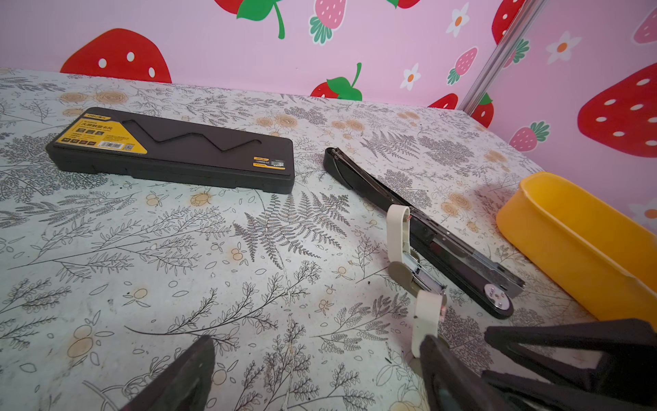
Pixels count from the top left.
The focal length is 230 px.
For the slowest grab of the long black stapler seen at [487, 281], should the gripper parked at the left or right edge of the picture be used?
Left
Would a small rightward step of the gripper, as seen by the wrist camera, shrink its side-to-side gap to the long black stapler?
Yes
